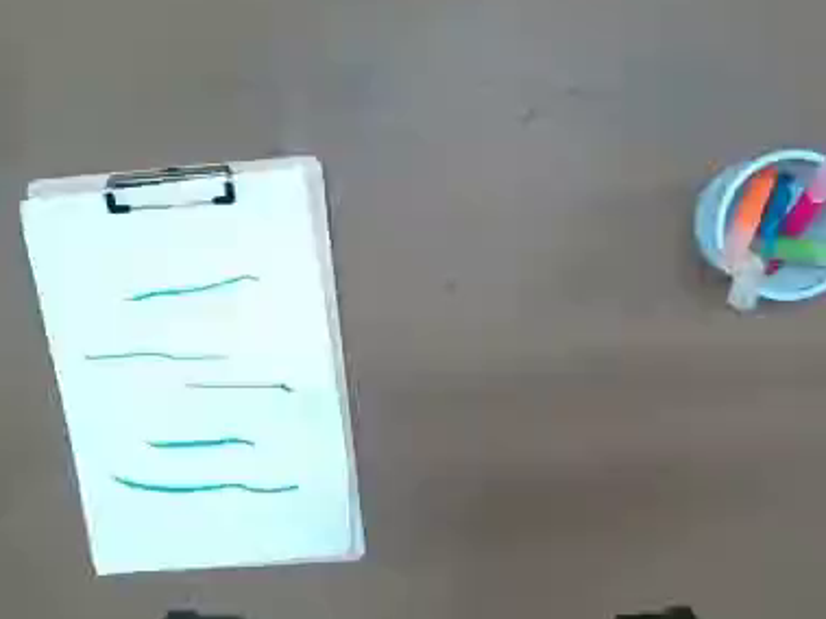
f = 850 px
Input: How wide does the white paper measure? Measure in cm.
Output: 22.6 cm.
Input: closer to camera: the white paper or the blue pen?
Output: The blue pen.
Input: Distance from the blue pen at (779, 205) to the white paper at (188, 375)? Measure in cm.
Output: 44.1 cm.
